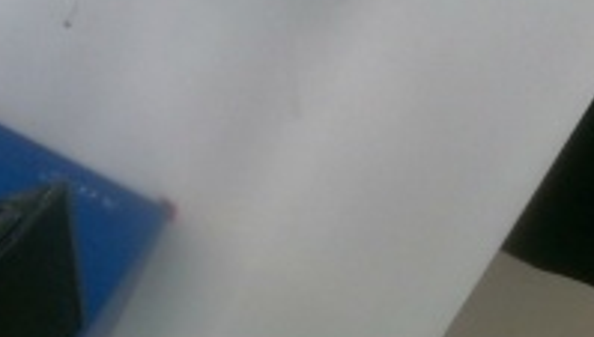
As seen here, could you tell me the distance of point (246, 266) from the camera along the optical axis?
11.65 inches

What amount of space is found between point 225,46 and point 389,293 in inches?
5.27

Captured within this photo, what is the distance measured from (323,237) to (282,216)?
21 mm

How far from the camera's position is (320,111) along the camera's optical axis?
27.8 cm

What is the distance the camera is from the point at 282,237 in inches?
11.49

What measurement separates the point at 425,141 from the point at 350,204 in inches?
1.67

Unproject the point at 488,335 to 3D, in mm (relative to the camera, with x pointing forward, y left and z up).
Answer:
(1028, -304, -266)

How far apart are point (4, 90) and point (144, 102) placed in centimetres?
6.1

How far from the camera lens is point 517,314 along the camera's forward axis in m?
1.021

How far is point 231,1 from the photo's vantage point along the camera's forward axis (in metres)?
0.270

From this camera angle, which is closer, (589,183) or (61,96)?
(61,96)

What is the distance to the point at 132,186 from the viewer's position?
28.8 centimetres

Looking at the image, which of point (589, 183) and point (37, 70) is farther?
point (589, 183)

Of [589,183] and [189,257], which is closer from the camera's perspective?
[189,257]

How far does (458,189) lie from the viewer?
285 millimetres

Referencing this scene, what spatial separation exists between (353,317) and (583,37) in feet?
0.521

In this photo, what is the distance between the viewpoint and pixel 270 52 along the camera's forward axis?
274 mm

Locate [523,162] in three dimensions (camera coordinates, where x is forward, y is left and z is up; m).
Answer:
(0.282, -0.099, 0.003)

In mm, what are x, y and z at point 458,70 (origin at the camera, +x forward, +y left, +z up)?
(273, -68, 41)

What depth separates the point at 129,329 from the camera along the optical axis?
306 mm

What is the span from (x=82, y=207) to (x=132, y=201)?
0.025 meters
